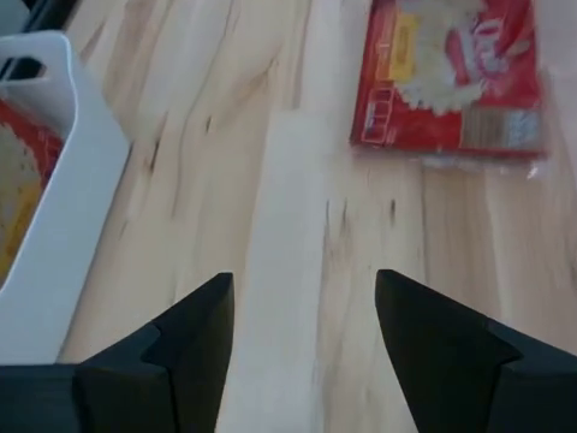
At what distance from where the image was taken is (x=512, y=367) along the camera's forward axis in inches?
2.29

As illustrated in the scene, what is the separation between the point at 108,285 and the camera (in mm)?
230

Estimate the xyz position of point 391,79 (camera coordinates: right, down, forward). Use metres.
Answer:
(0.067, -0.089, 0.258)

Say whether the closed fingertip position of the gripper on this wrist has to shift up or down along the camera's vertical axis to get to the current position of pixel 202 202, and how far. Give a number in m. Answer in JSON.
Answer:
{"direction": "up", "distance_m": 0.029}

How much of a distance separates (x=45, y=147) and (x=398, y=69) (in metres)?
0.239

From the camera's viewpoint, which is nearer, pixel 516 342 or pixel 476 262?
pixel 516 342

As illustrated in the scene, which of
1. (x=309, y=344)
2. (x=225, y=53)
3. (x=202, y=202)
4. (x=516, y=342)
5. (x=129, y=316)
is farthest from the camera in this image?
(x=225, y=53)

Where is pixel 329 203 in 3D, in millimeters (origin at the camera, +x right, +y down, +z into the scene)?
(24, -7, 233)

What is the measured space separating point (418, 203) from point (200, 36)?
235 mm

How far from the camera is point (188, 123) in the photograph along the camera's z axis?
284mm

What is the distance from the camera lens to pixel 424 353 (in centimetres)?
8.0

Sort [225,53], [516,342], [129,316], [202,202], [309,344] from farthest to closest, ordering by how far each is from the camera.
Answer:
[225,53] → [202,202] → [129,316] → [309,344] → [516,342]

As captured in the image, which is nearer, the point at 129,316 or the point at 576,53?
the point at 129,316

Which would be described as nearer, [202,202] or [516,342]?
[516,342]

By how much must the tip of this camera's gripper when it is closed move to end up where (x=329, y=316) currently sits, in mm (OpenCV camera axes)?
(17, 31, 90)

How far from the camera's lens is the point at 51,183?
0.652ft

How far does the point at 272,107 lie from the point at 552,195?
0.585 feet

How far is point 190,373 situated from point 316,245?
16.0cm

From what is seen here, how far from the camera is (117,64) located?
0.332m

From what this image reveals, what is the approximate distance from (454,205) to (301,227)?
0.087 meters

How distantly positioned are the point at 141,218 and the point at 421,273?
6.84 inches

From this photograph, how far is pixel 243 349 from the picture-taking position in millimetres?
197

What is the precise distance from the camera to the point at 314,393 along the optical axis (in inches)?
7.13

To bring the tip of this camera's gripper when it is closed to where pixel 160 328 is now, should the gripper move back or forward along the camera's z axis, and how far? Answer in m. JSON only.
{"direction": "back", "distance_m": 0.040}

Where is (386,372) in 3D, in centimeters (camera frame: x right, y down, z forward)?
(4.5, 7.2, 18.2)

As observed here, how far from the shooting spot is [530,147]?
0.729ft

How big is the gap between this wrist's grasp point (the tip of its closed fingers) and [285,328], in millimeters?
98
